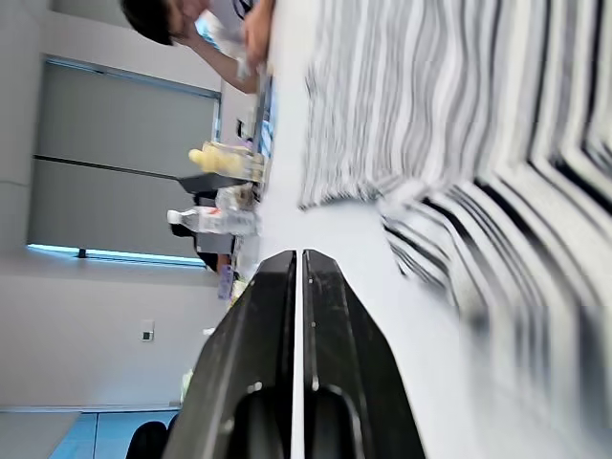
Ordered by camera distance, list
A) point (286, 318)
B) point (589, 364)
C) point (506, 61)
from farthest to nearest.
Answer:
point (506, 61) > point (589, 364) > point (286, 318)

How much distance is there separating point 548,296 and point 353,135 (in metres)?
0.191

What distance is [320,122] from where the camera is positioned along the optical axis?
0.340 metres

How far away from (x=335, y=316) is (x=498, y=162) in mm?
113

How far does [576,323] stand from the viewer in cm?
9.9

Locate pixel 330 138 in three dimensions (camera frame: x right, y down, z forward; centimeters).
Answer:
(2.1, -11.1, 30.2)

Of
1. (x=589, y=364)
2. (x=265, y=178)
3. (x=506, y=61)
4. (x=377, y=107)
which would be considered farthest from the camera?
(x=265, y=178)

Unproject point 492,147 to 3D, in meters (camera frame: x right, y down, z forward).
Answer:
(0.082, -0.043, 0.130)

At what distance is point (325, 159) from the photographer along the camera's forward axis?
31.1 centimetres

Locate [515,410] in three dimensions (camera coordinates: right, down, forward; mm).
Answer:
(83, 67, 116)

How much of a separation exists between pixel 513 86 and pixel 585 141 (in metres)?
0.043

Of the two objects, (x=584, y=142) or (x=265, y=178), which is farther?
(x=265, y=178)

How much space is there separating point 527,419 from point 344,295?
4.11 inches

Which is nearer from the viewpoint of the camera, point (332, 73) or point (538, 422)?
point (538, 422)

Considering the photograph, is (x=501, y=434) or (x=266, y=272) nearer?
(x=266, y=272)

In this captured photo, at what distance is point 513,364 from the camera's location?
11.8cm

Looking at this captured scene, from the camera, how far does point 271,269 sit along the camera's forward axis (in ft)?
0.252

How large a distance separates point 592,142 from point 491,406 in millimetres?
111

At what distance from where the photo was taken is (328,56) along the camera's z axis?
1.104 ft

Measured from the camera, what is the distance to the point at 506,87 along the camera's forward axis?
130 mm

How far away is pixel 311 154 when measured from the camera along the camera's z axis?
35.9 centimetres

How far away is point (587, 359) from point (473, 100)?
0.391ft

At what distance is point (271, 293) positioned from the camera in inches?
2.67
